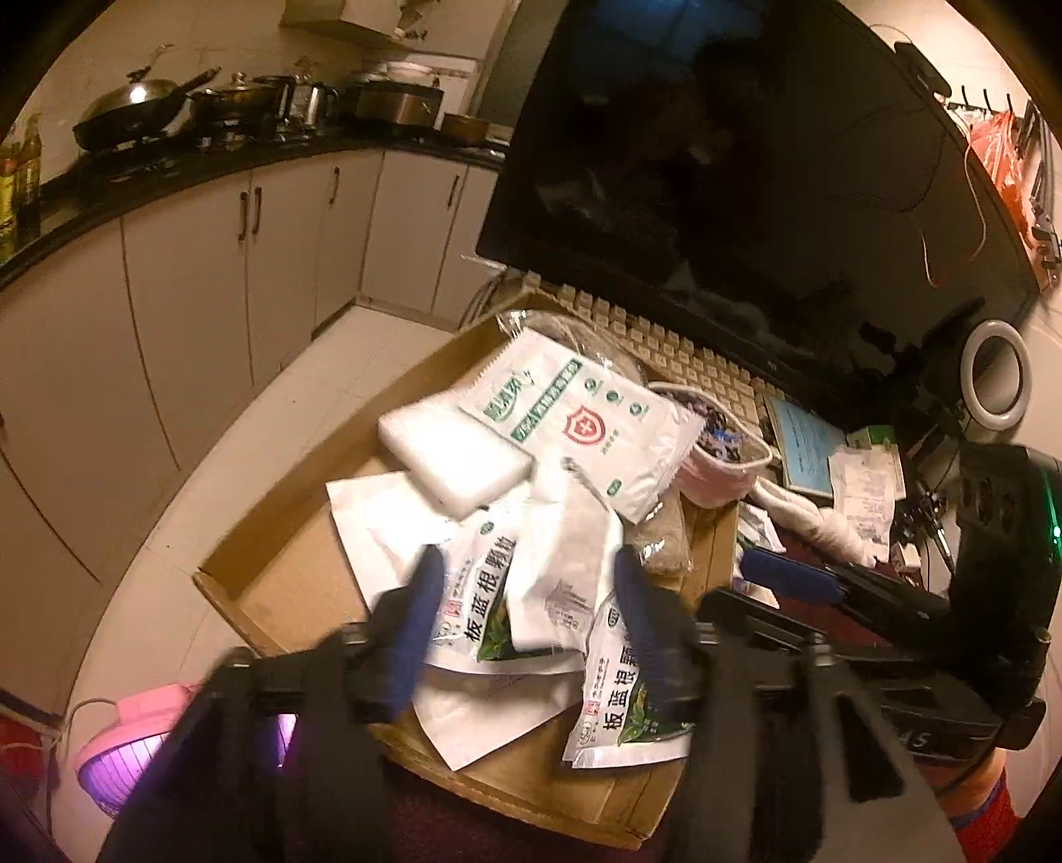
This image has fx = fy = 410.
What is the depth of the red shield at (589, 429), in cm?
22.5
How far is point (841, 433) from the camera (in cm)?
44.1
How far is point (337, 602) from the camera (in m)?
0.159
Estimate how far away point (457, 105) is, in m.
1.361
